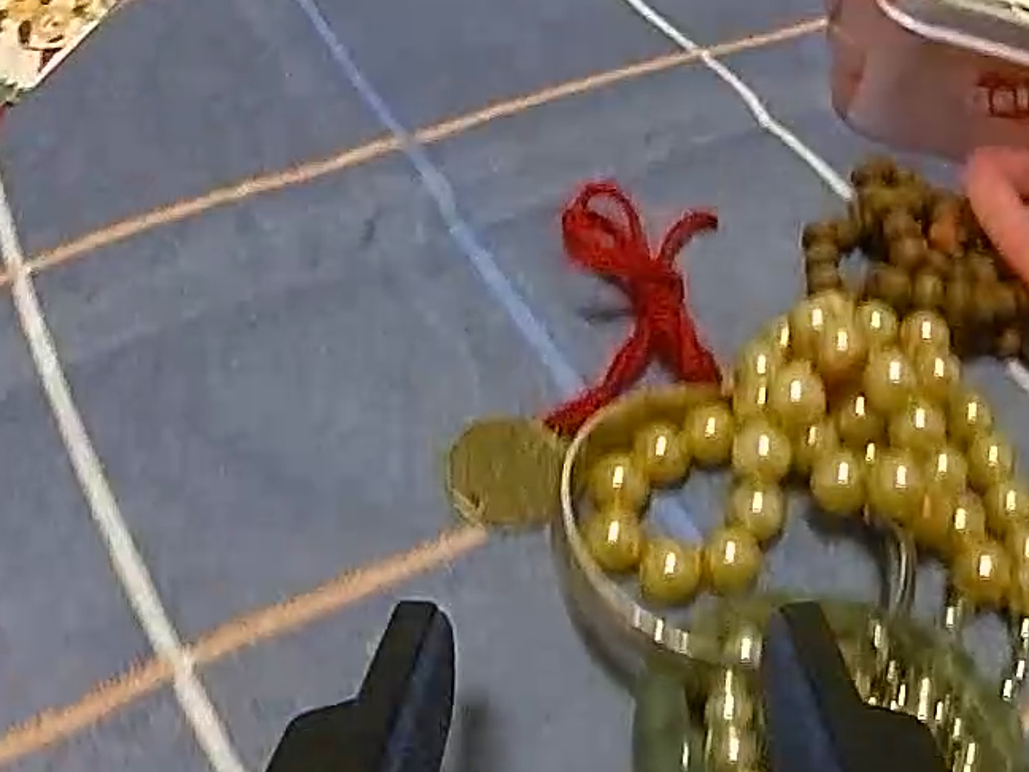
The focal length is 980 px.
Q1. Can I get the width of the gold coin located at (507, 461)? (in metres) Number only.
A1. 0.021

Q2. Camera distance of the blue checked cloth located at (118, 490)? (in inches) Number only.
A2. 6.0

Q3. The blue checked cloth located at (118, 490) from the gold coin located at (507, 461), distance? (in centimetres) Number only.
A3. 7.0

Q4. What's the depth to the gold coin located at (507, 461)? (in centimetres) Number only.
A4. 17.7

